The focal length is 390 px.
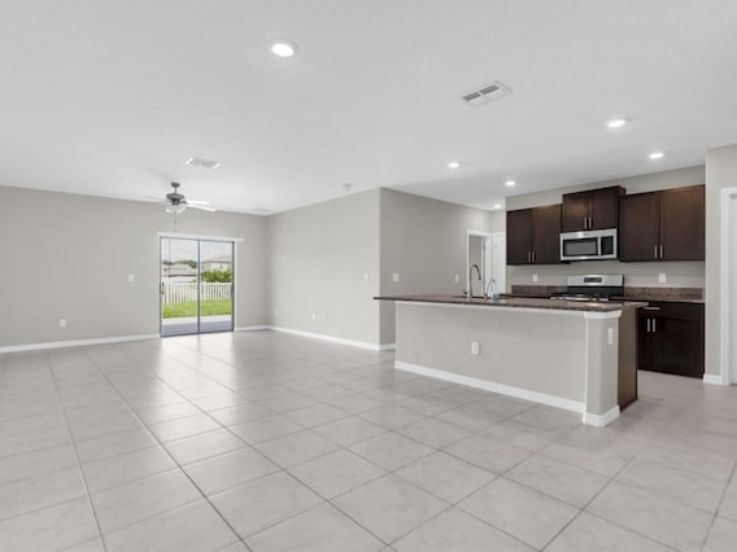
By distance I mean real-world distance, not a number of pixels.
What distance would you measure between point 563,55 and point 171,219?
25.1 ft

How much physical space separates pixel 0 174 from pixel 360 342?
19.0ft

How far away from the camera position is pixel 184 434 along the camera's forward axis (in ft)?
9.95

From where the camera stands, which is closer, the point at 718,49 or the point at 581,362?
the point at 718,49

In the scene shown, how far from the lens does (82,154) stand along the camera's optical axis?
4.75 m

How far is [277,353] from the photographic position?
20.6 ft

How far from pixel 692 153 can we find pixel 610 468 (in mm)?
4047

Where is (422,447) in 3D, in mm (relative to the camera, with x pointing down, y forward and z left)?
(1205, 2729, -380)

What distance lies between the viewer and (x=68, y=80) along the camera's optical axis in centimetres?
295

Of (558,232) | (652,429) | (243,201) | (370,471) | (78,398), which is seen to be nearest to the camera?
(370,471)

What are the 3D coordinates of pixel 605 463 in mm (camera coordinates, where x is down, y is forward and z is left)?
(1211, 2482, -1531)

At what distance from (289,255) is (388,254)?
9.78 feet

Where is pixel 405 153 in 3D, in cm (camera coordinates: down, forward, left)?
(-145, 461, -44)

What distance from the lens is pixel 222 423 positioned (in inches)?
128

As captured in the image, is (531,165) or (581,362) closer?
(581,362)

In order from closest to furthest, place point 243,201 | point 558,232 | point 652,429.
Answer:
point 652,429, point 558,232, point 243,201

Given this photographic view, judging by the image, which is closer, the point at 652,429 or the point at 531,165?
the point at 652,429

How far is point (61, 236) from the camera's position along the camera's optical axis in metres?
6.90

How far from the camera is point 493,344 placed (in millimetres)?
4063

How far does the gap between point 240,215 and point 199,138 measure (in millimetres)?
5085

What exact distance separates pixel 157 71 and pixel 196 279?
6.53 m

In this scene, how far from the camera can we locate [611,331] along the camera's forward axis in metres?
3.30

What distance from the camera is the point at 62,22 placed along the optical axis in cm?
229
